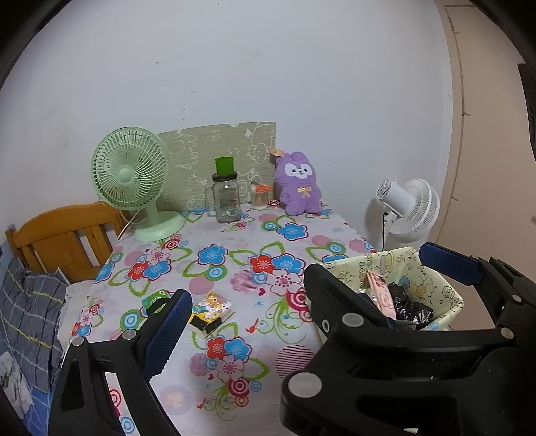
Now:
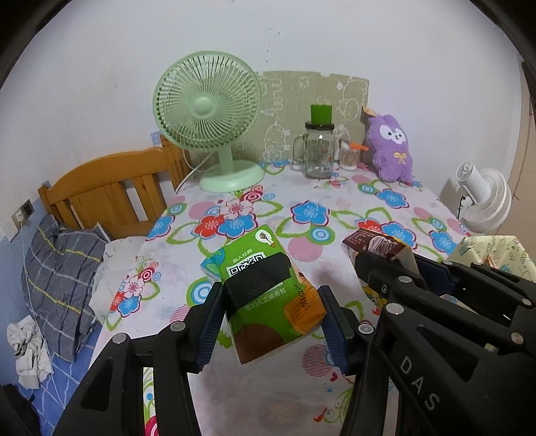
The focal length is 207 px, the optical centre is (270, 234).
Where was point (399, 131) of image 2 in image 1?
[305, 166]
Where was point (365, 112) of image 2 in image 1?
[272, 154]
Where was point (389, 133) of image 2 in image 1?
[294, 170]
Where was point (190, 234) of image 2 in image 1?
[124, 278]
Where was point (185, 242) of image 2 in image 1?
[120, 284]
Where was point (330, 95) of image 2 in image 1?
[240, 143]
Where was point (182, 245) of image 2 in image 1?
[118, 286]
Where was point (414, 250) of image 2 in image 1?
[299, 276]
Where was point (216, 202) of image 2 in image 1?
[145, 250]
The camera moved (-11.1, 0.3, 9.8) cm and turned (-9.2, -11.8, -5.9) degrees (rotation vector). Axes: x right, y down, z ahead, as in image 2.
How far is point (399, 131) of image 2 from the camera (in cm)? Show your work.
Same point in image 1: (305, 166)
Lens distortion: too large to triangulate
Depth by eye ≈ 45.9 cm
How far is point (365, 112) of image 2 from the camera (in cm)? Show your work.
Same point in image 1: (272, 154)
Lens distortion: too large to triangulate
Depth by eye ≈ 48.0 cm
